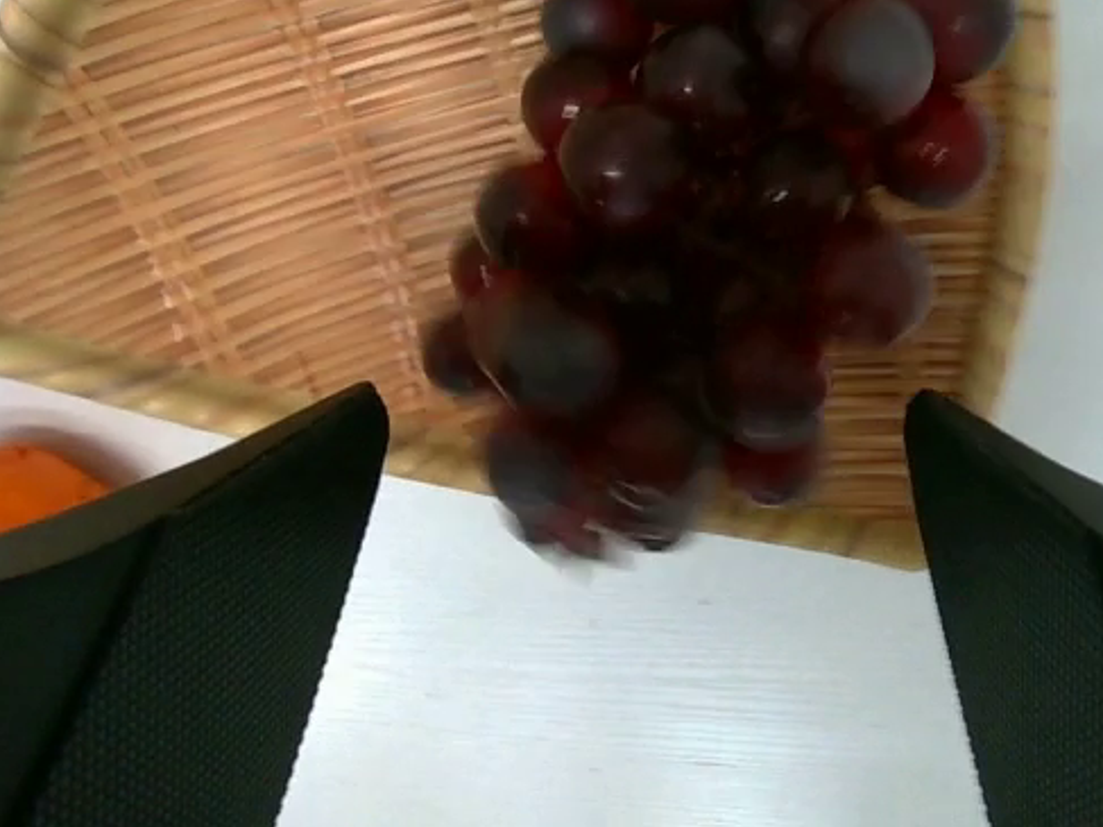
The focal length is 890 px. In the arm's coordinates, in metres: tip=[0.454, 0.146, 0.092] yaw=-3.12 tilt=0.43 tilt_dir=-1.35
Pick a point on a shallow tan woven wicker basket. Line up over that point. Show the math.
Shallow tan woven wicker basket: pixel (207, 175)
Going straight down, the gripper lands at: (642, 400)
Offset right in the image ~ -0.101 m
Offset up in the image ~ 0.020 m
Image right, in the arm's axes = (cos(yaw), sin(yaw)) = (cos(-3.12), sin(-3.12)) = (-1.000, -0.022)
Image up, in the arm's axes = (-sin(yaw), cos(yaw)) = (0.022, -1.000)
Move = offset right * image right + offset up * image up = -0.101 * (-1.000, -0.022) + 0.020 * (0.022, -1.000) = (0.101, -0.018) m
Goal = tip + move = (0.454, 0.146) + (0.101, -0.018) = (0.555, 0.128) m
Length of the move = sqrt(0.101**2 + (-0.018)**2) = 0.103 m
Lined up already (within 0.02 m)? 0.103 >= 0.02, so no
